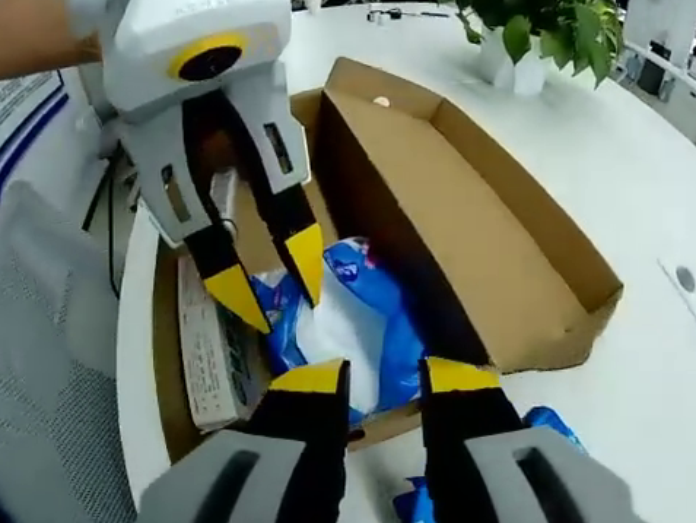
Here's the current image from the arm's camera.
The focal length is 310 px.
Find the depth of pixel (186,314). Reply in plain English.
From where the picture was taken, pixel (186,314) is about 0.169m away.
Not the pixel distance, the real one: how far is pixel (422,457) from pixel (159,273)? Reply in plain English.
Pixel (422,457) and pixel (159,273) are 0.200m apart.
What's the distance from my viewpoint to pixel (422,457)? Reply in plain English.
The image puts pixel (422,457) at a depth of 0.167m.
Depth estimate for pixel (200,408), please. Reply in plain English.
Along the camera's viewing axis, pixel (200,408) is 0.137m out.
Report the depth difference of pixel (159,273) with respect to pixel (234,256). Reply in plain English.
From the camera, pixel (159,273) is more distant than pixel (234,256) by 0.024m.
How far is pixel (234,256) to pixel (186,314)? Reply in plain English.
Measured in 3D, the distance from pixel (234,256) to pixel (186,314) is 0.064m.
